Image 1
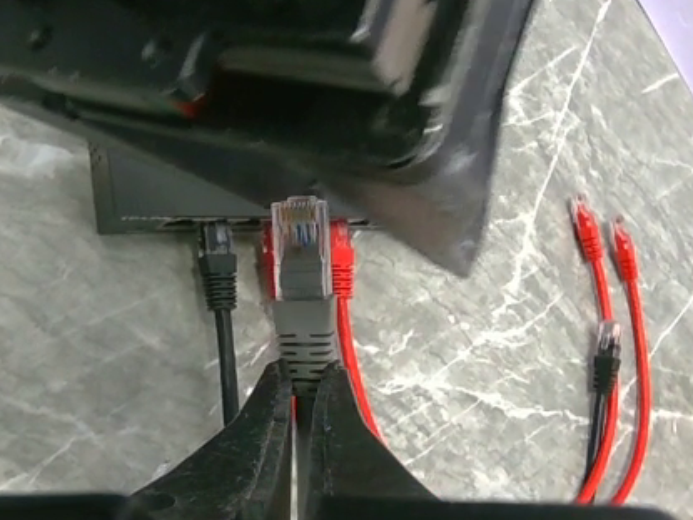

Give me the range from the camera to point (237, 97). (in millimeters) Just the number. 79
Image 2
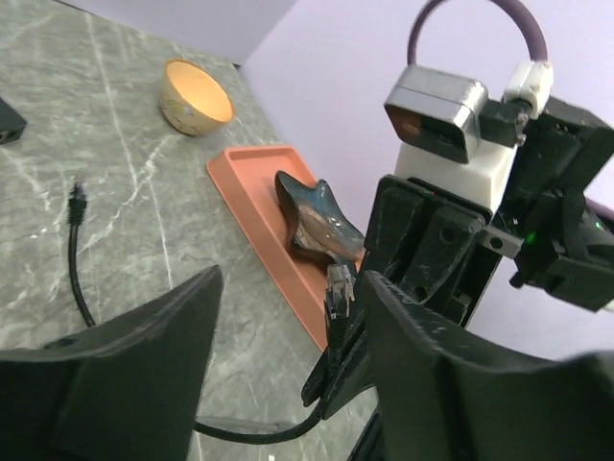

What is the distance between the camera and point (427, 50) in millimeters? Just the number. 675
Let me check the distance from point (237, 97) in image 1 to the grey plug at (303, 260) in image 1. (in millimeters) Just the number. 65
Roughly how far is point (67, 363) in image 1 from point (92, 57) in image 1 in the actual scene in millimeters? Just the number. 184
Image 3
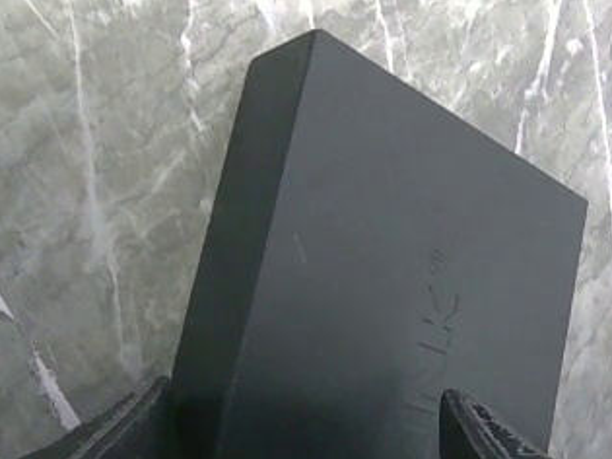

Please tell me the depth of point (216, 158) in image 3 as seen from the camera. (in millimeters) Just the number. 171
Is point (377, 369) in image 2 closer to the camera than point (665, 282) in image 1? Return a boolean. True
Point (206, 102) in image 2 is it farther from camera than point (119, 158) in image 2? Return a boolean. True
